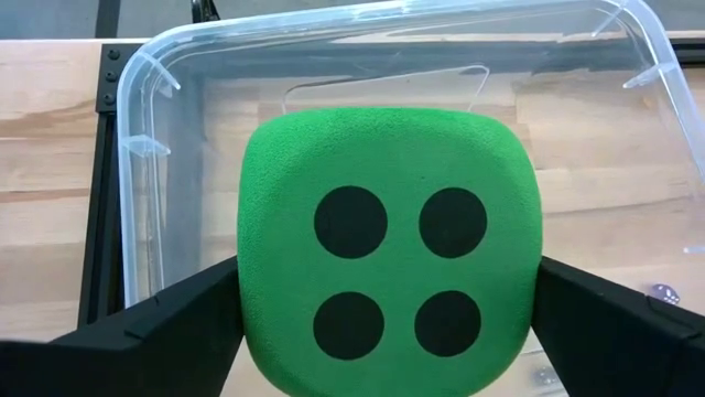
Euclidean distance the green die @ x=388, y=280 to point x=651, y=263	32.5 centimetres
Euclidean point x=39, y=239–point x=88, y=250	5.2 centimetres
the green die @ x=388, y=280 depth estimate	8.6 centimetres
